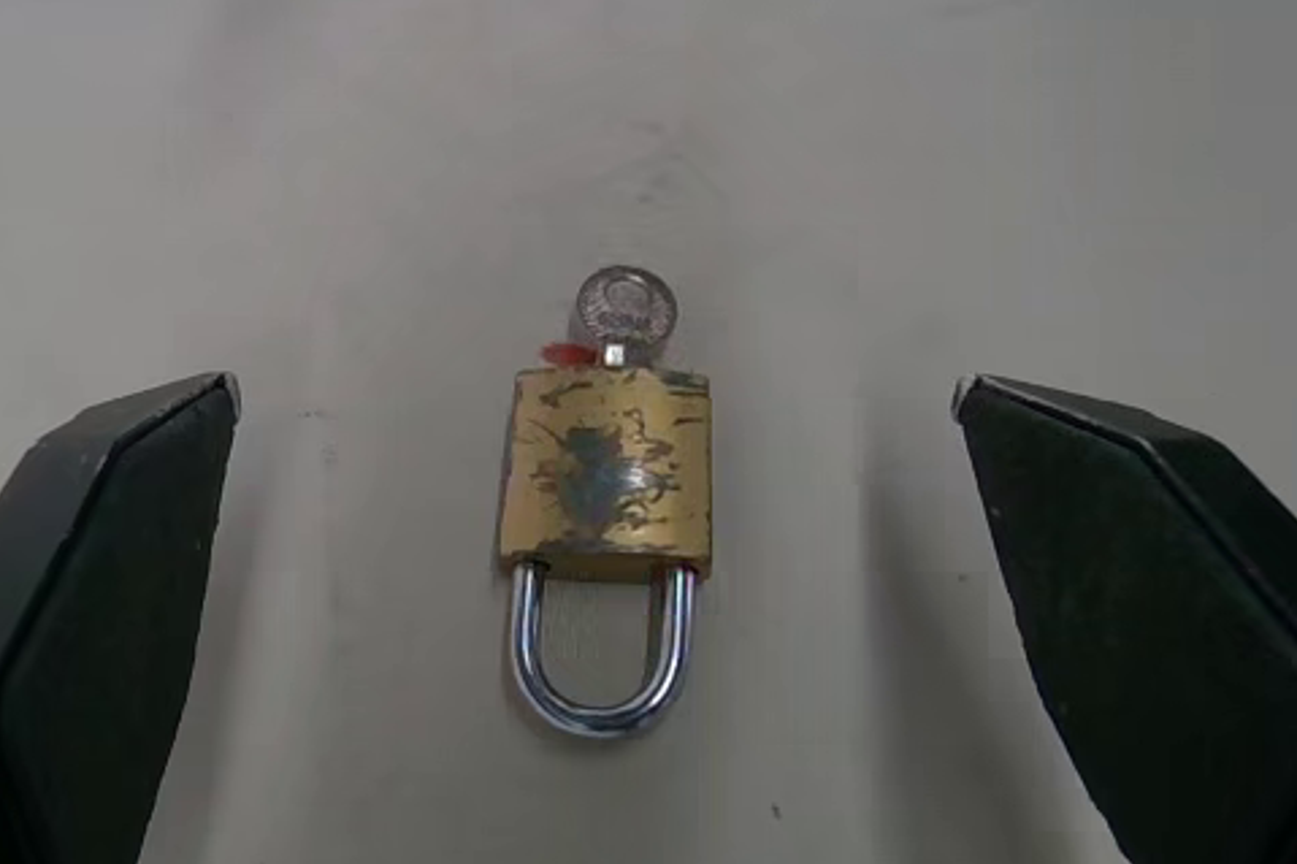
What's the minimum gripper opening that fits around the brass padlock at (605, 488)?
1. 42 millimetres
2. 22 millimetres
2
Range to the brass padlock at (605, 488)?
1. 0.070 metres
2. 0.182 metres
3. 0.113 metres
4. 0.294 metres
3
